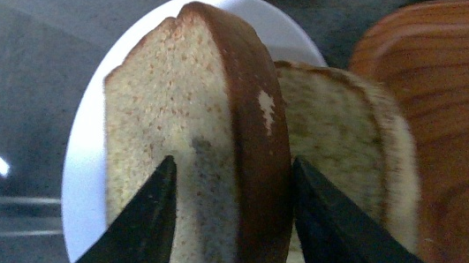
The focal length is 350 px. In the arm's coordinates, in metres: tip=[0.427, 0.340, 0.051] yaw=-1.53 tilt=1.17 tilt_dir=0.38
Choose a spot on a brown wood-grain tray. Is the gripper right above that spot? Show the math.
Brown wood-grain tray: at (425, 51)
Going straight down, the gripper lands at: (231, 165)
Offset right in the image ≈ 0.055 m
Offset up in the image ≈ 0.062 m
Image right, in the arm's axes = (cos(yaw), sin(yaw)) = (cos(-1.53), sin(-1.53)) = (0.041, -0.999)
Image up, in the arm's axes = (-sin(yaw), cos(yaw)) = (0.999, 0.041)
Move = offset right × image right + offset up × image up = 0.055 × (0.041, -0.999) + 0.062 × (0.999, 0.041) = (0.064, -0.052) m
Target = tip + move = (0.427, 0.340) + (0.064, -0.052) = (0.491, 0.288) m
Length of the move = √(0.064² + (-0.052)²) = 0.082 m
Lined up (within 0.02 m)? 0.082 ≥ 0.02, so no
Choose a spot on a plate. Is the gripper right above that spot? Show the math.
Plate: at (83, 206)
Going straight down, the gripper lands at: (231, 165)
Offset right in the image ≈ -0.171 m
Offset up in the image ≈ 0.020 m (measured parallel to the ground, though from here the point appears below the landing spot)
Image right, in the arm's axes = (cos(yaw), sin(yaw)) = (cos(-1.53), sin(-1.53)) = (0.041, -0.999)
Image up, in the arm's axes = (-sin(yaw), cos(yaw)) = (0.999, 0.041)
Move = offset right × image right + offset up × image up = -0.171 × (0.041, -0.999) + 0.020 × (0.999, 0.041) = (0.013, 0.172) m
Target = tip + move = (0.427, 0.340) + (0.013, 0.172) = (0.440, 0.512) m
Length of the move = √(0.013² + 0.172²) = 0.172 m
Lined up (within 0.02 m)? 0.172 ≥ 0.02, so no
